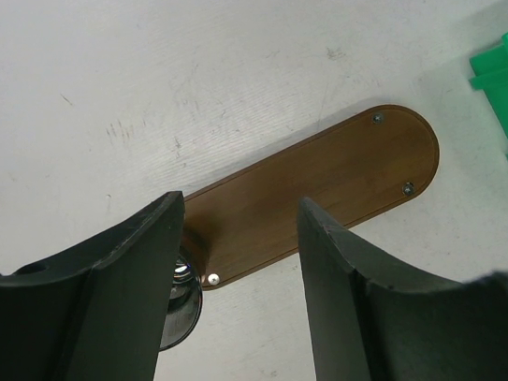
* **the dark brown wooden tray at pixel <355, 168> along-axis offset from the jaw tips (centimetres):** 14.7
